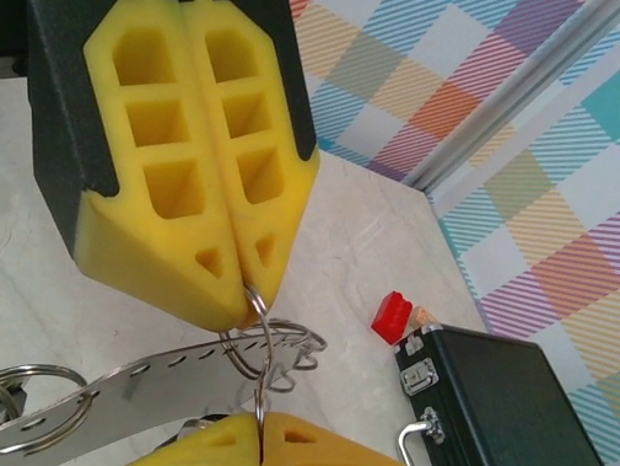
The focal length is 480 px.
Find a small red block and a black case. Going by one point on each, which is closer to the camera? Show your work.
Small red block: at (391, 320), depth ≈ 55.0 cm
Black case: at (517, 455), depth ≈ 44.4 cm
Compare the depths: 44.4 < 55.0
Closer: black case
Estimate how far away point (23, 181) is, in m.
0.421
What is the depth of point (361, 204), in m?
0.710
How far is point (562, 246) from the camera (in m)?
0.660
